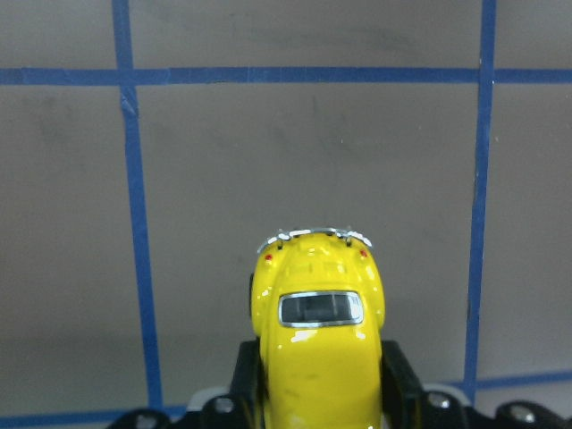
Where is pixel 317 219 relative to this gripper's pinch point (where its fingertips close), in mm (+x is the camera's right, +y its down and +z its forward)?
(8, -55, 129)

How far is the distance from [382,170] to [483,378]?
18.5 cm

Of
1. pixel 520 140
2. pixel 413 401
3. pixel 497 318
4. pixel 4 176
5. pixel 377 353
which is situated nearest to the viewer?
pixel 413 401

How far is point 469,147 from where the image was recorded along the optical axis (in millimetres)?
290

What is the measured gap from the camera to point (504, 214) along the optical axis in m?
0.302

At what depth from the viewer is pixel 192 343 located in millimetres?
294

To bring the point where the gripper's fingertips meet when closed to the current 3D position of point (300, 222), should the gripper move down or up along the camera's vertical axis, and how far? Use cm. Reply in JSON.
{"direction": "up", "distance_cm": 5.3}

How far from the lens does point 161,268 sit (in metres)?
0.283

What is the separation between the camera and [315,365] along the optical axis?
127 mm

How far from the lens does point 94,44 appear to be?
10.05 inches

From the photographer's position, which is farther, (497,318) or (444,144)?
(497,318)

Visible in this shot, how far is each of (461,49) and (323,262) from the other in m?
0.212

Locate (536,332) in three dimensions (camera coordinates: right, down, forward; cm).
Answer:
(19.1, 9.4, 32.1)

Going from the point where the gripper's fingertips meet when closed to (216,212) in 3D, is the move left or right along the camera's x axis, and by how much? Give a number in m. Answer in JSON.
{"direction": "left", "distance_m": 0.061}

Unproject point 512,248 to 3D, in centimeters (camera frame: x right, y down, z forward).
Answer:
(16.4, 2.7, 30.7)

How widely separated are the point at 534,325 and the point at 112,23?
1.210 feet

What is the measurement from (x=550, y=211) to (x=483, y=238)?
0.179 feet

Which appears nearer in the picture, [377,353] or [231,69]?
[377,353]

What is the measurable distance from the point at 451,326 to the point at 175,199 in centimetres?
22.3

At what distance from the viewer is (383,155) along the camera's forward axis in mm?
285

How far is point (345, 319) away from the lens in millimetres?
132

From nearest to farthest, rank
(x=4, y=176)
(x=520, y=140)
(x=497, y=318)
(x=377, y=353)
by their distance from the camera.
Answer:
(x=377, y=353)
(x=4, y=176)
(x=520, y=140)
(x=497, y=318)

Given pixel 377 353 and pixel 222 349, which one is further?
pixel 222 349

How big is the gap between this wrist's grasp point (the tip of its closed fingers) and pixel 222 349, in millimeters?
155

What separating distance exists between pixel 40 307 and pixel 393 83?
0.282 meters

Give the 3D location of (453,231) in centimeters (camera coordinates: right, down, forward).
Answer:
(11.8, 1.5, 30.0)

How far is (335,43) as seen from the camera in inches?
10.62
